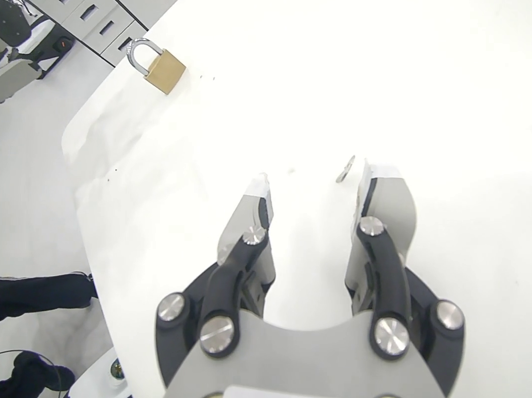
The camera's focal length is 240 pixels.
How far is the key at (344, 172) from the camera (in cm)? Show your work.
Actual size ≈ 2.4 cm
Edges: (337, 183), (355, 156)
Apparent size = √((355 - 337)² + (183 - 156)²) = 32 px
Depth = focal length × actual size / apparent size = 240 × 2.4 / 32 = 18.0 cm
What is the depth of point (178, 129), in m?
0.268
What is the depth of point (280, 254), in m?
0.176
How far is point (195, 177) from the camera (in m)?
0.235
